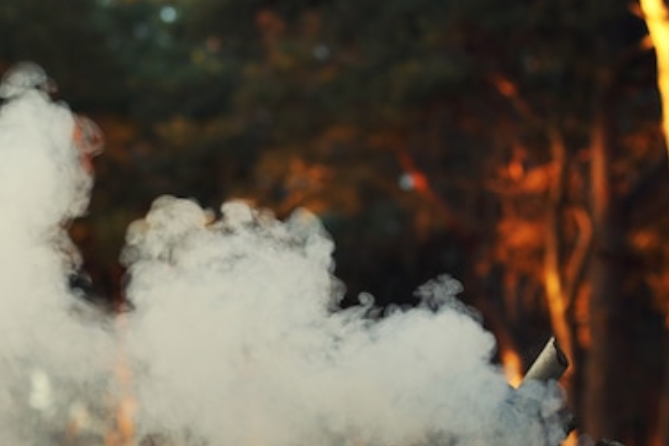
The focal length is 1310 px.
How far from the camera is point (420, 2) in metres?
17.3

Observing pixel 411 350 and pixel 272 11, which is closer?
pixel 411 350

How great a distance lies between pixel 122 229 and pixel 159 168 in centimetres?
113

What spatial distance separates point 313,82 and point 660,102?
4.74 metres

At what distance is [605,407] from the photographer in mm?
16769

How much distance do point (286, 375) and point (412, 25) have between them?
11.8 meters

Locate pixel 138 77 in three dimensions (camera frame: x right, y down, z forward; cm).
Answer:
(-320, -238, 2124)

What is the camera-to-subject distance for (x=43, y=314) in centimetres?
880

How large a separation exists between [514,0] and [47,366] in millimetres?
9499

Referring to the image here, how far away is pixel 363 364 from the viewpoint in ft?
21.5

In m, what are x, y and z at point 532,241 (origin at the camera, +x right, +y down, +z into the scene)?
(3.10, 0.30, 20.76)

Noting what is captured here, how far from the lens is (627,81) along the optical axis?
17320 millimetres

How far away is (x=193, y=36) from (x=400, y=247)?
6301 mm

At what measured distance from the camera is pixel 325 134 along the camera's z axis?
1896 centimetres

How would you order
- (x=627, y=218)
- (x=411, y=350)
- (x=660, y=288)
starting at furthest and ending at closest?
(x=660, y=288) > (x=627, y=218) > (x=411, y=350)

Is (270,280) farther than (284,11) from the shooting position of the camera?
No

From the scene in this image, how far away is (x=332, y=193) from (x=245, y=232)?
479 inches

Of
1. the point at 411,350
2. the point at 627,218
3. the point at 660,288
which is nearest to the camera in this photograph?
the point at 411,350

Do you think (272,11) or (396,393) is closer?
(396,393)

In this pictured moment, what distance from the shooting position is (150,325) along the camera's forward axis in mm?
7548

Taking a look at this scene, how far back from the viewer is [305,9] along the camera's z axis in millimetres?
18621

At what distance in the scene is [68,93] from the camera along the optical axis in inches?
818

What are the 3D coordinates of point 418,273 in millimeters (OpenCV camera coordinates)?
(1545, 940, 24306)
